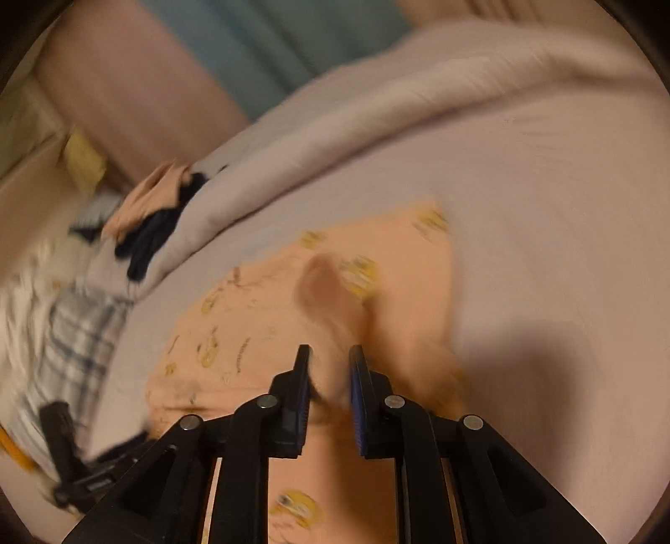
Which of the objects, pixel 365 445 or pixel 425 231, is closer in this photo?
pixel 365 445

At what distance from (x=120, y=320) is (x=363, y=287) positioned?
2.207 ft

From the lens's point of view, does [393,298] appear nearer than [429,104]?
Yes

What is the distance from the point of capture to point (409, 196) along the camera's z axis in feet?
0.68

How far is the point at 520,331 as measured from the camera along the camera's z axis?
100 mm

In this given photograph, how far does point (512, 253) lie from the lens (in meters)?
0.12

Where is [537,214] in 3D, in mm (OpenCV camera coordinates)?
(132, -47, 125)

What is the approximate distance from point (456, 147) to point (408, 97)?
3.43 inches

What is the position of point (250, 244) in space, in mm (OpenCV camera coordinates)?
(-112, -57, 326)

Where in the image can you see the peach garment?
(260, 317)

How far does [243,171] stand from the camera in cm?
34.6

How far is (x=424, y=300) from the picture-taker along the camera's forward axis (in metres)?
0.15

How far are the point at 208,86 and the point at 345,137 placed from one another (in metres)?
0.82

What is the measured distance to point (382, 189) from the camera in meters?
0.23

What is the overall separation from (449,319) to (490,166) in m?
0.14

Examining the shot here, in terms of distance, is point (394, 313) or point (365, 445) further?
point (394, 313)

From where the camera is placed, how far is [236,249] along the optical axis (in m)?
0.34

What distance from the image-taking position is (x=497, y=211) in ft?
0.47
